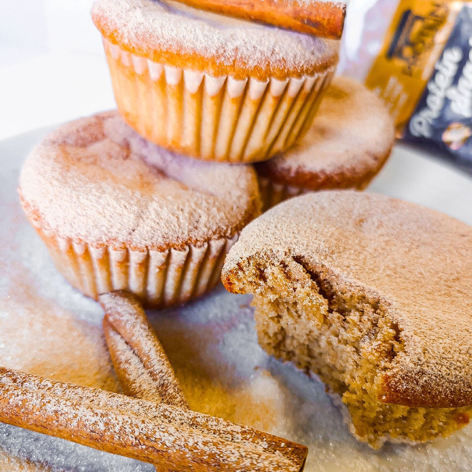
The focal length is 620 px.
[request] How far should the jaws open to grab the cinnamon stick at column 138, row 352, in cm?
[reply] 1.4 cm
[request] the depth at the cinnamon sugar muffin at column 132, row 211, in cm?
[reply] 17.2 cm
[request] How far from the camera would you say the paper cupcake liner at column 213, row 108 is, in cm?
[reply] 18.1 cm
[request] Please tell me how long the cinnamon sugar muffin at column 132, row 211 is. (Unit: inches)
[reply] 2.5 in
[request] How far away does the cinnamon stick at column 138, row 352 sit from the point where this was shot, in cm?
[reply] 16.6 cm
